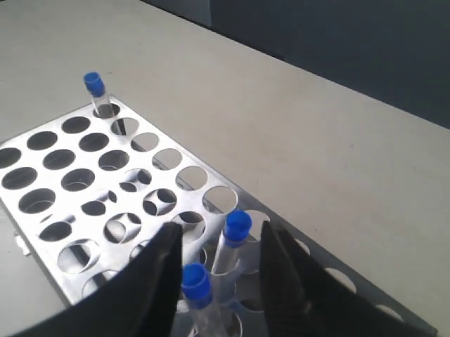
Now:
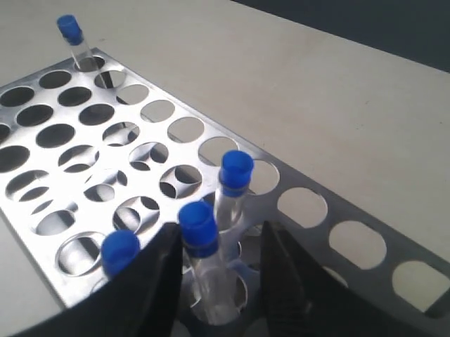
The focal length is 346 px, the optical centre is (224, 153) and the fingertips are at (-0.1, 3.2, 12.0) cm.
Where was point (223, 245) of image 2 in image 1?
[220, 288]
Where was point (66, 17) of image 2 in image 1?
[91, 74]
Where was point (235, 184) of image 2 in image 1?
[236, 239]
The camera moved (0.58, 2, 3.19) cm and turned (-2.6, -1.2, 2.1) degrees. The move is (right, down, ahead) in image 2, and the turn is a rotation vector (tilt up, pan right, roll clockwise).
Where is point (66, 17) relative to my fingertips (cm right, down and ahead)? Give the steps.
Match in image 1: (91, 74)
Lens distortion: small
With the camera's turn undone = (91, 74) rotated by (2.6, 1.2, -2.1) degrees = (95, 63)
Shift in y = 63 - 17 = 46 px
Pixels from centre = 63 - 153 = -90 px
Depth = (focal length * move down - pixels from centre * move ahead) / shift = (346 * 2 - (-90) * 3.19) / 46 = (692 - (-287.1)) / 46 = 979.1 / 46 = 21.3 cm
Right of the camera = (x - centre x) * depth / focal length = (66 - 224) * 21.3 / 346 = -9.7 cm
Down from the camera = (y - centre y) * depth / focal length = (17 - 153) * 21.3 / 346 = -8.4 cm
From the fingertips = (right, down, depth) - fingertips = (-9.7, -8.4, 21.3) - (-0.1, 3.2, 12.0) = (-9.6, -11.6, 9.3) cm
If I closed now, would that point be between the fingertips? no
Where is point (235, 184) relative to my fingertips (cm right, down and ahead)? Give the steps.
Match in image 1: (236, 239)
Lens distortion: small
With the camera's turn undone = (236, 239) rotated by (2.6, 1.2, -2.1) degrees = (246, 222)
Shift in y = 222 - 184 = 38 px
Pixels from centre = 222 - 153 = 69 px
Depth = (focal length * move down - pixels from centre * move ahead) / shift = (346 * 2 - 69 * 3.19) / 38 = (692 - 220.11) / 38 = 471.89 / 38 = 12.4 cm
Right of the camera = (x - centre x) * depth / focal length = (235 - 224) * 12.4 / 346 = 0.4 cm
Down from the camera = (y - centre y) * depth / focal length = (184 - 153) * 12.4 / 346 = 1.1 cm
From the fingertips = (right, down, depth) - fingertips = (0.4, 1.1, 12.4) - (-0.1, 3.2, 12.0) = (0.5, -2.1, 0.4) cm
If I closed now, would that point be between the fingertips? no
